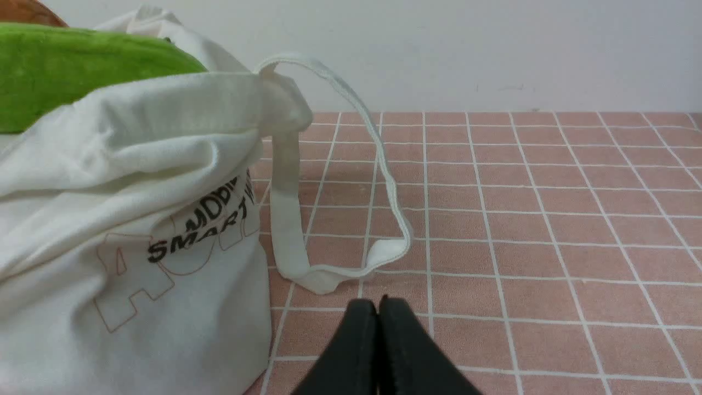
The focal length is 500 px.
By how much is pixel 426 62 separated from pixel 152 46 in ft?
1.204

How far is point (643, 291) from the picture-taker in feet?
1.175

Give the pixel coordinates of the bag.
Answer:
[109, 264]

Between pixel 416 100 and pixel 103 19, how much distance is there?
35.3 centimetres

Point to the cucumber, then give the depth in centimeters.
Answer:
(66, 71), 21.8 centimeters

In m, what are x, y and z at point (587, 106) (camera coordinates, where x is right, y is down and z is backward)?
(0.261, -0.116, -0.577)

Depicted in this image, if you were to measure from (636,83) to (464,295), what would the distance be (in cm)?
36.7

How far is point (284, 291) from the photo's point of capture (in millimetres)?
361

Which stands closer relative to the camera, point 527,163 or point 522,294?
point 522,294

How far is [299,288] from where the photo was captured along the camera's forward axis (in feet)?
1.190

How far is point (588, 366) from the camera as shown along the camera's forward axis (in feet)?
1.016

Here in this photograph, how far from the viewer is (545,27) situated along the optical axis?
52.2 centimetres

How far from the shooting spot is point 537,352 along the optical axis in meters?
0.319

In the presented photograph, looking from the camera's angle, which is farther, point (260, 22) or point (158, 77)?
point (260, 22)

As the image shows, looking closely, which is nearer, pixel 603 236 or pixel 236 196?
pixel 236 196

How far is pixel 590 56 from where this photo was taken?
541mm

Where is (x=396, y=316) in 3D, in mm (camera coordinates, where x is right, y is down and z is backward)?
(7, 23, -103)

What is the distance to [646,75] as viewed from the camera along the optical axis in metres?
0.550

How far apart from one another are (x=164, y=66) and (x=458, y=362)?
0.782 ft
